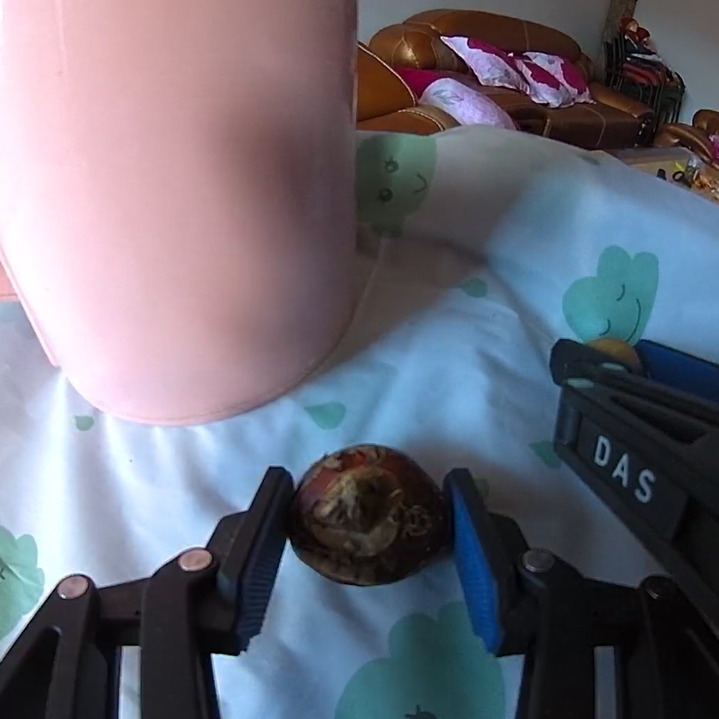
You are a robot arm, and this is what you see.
> Sweeping your gaze from the left side of the picture, which of the dark brown mottled fruit @ (369, 517) or the pink jug would you notice later?
the dark brown mottled fruit
> Would the pink jug need a longer hook than the dark brown mottled fruit @ (369, 517) to pull it in to the camera?
no
> Which would survive longer if the image were gradually cropped from the right: the dark brown mottled fruit @ (369, 517) or the pink jug?
the pink jug
> If the photo were a map with north at the top, would the dark brown mottled fruit @ (369, 517) be south of the pink jug?
yes
